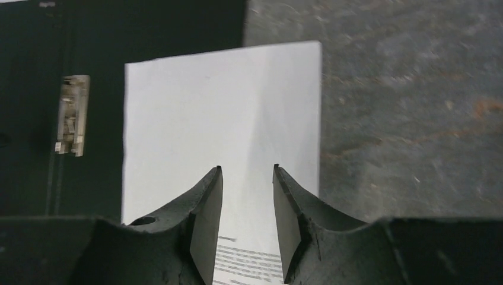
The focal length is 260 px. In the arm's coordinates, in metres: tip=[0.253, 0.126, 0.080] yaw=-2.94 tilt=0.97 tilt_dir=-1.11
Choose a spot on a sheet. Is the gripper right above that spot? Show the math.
Sheet: pixel (238, 107)
Spot straight below the gripper: (280, 165)
Gap right in the image ≈ -0.040 m
Gap up in the image ≈ 0.053 m
Image right, in the arm's axes = (cos(yaw), sin(yaw)) = (cos(-2.94), sin(-2.94)) = (-0.980, -0.200)
Image up, in the arm's axes = (-sin(yaw), cos(yaw)) = (0.200, -0.980)
Move = gap right × image right + gap up × image up = -0.040 × (-0.980, -0.200) + 0.053 × (0.200, -0.980) = (0.050, -0.044) m
New position = tip + move = (0.253, 0.126) + (0.050, -0.044) = (0.303, 0.082) m
Distance to move = √(0.050² + (-0.044)²) = 0.067 m
Lined up (within 0.02 m)? 0.067 ≥ 0.02, so no
